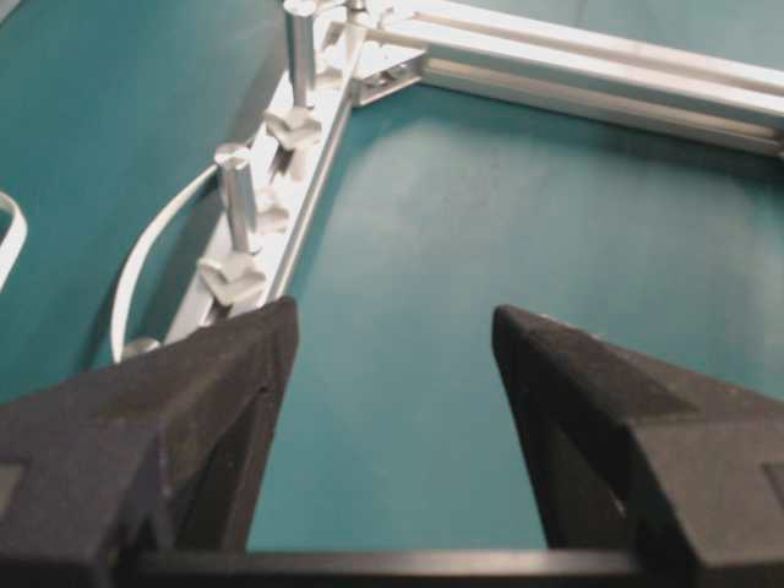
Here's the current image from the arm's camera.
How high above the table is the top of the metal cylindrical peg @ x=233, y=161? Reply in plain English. Its top is 76 millimeters up.
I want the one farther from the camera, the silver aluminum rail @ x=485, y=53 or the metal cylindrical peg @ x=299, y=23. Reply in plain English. The silver aluminum rail is further away.
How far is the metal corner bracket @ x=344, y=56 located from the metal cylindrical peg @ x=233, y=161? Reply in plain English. It's about 123 millimeters.
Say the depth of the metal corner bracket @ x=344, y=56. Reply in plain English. 367 millimeters, roughly.
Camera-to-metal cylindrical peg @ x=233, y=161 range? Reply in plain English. That's 270 millimeters.
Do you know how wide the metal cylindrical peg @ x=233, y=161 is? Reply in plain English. Probably around 11 millimeters.
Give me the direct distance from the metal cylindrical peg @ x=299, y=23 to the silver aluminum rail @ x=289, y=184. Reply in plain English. Approximately 64 millimeters.
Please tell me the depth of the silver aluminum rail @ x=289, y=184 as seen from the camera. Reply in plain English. Roughly 326 millimeters.
